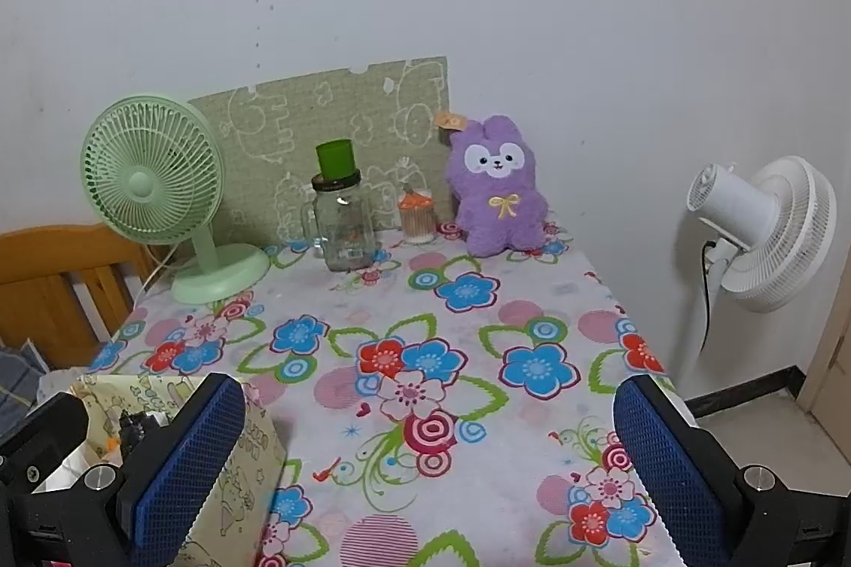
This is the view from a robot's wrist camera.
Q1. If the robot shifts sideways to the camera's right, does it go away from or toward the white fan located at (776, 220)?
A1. toward

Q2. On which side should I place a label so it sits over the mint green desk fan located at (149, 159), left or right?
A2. left

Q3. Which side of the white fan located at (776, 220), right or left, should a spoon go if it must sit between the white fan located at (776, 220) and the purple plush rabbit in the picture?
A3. left

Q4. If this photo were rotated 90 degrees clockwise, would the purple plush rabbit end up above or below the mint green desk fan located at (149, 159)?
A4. below

